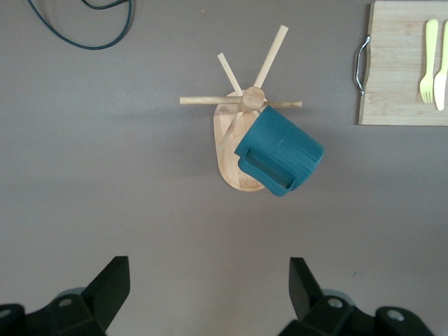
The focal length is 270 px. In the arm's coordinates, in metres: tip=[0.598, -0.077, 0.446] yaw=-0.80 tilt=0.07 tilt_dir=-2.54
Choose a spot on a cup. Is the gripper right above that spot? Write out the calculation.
Cup: pixel (280, 150)
Where the gripper would land: (223, 168)
Gap right in the picture ~ 0.077 m
Gap up in the picture ~ 0.059 m
Picture right, in the arm's axes = (cos(yaw), sin(yaw)) = (cos(-0.80), sin(-0.80)) = (0.697, -0.717)
Picture up, in the arm's axes = (-sin(yaw), cos(yaw)) = (0.717, 0.697)
Move = gap right * picture right + gap up * picture up = 0.077 * (0.697, -0.717) + 0.059 * (0.717, 0.697) = (0.096, -0.014) m
New position = tip + move = (0.598, -0.077) + (0.096, -0.014) = (0.694, -0.091) m
Distance to move = sqrt(0.096**2 + (-0.014)**2) = 0.097 m
Lined up (within 0.02 m)? 0.097 >= 0.02, so no
